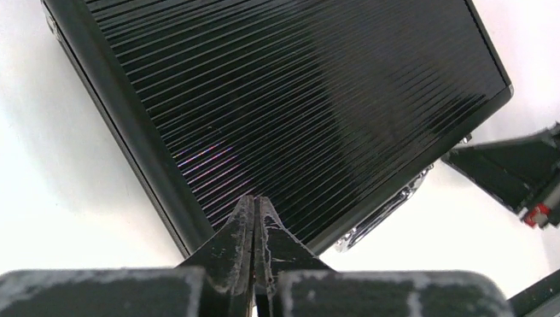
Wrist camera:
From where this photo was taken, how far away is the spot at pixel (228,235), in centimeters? 10.0
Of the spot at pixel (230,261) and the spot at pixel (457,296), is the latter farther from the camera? No.
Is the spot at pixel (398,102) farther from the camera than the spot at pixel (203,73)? Yes.
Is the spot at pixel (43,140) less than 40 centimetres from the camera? Yes.
